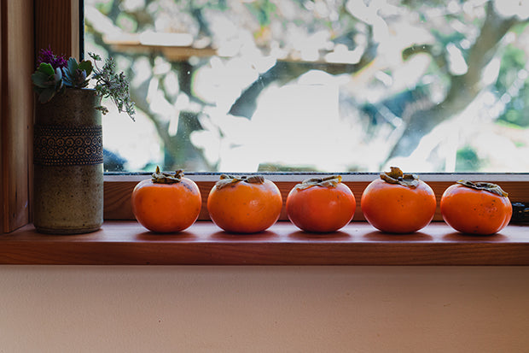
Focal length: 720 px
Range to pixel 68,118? 75.8 cm.
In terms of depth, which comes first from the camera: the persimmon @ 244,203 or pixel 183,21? The persimmon @ 244,203.
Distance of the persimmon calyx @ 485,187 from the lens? 78.7 cm.
